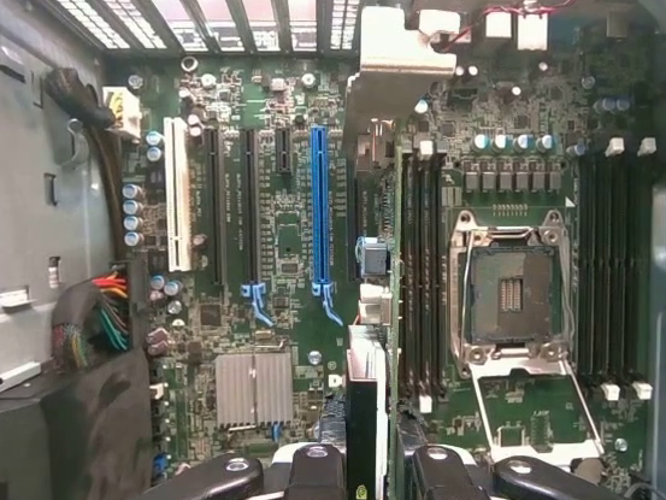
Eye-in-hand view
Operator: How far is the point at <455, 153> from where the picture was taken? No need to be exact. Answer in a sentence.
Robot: From the lens, the point at <455, 153> is about 29 centimeters away.
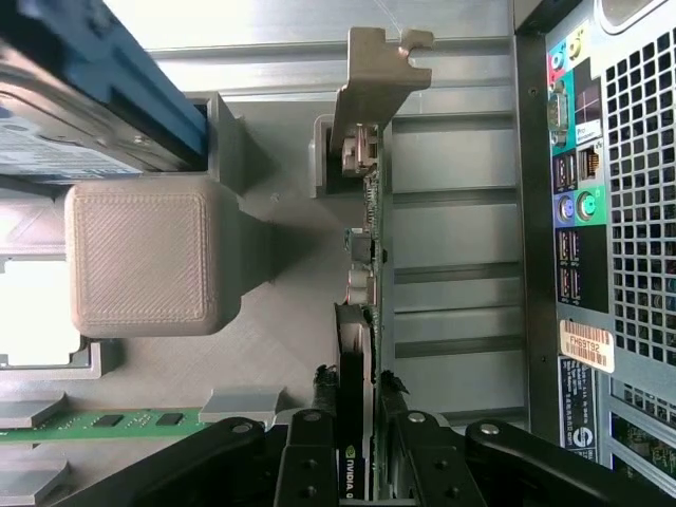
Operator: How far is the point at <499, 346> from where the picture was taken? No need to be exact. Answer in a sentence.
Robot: From the lens, the point at <499, 346> is about 22 centimeters away.
